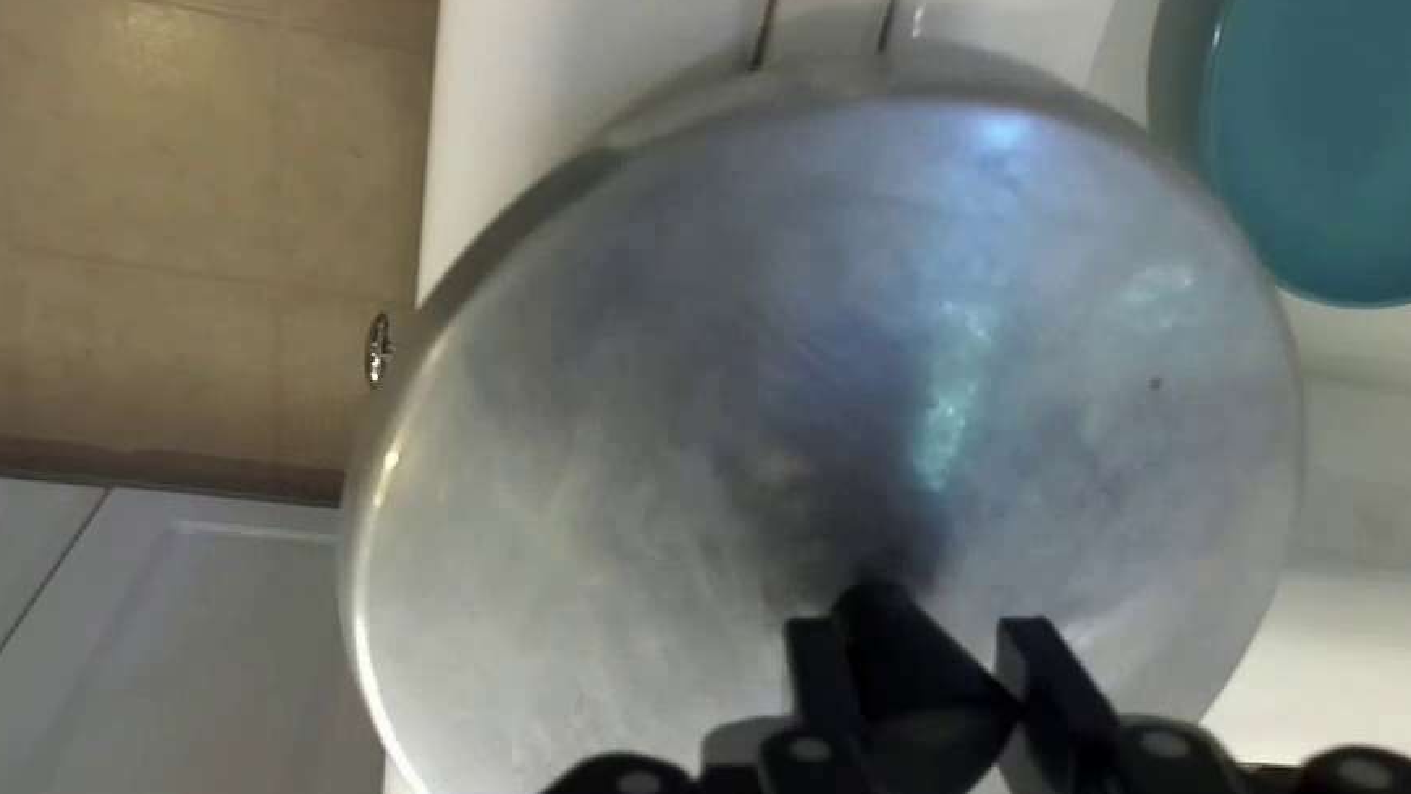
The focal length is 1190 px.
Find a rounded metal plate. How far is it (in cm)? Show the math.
Location: (860, 338)
Edges: (348, 502), (1289, 341)
Apparent span = √((1289 − 348)² + (502 − 341)²) = 955 px
Actual span ≈ 13.2 cm
Distance = focal length × actual span / apparent span = 1190 × 13.2 / 955 = 16.4 cm
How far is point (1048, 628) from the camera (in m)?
0.162
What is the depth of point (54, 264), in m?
1.086
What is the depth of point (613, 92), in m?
0.163
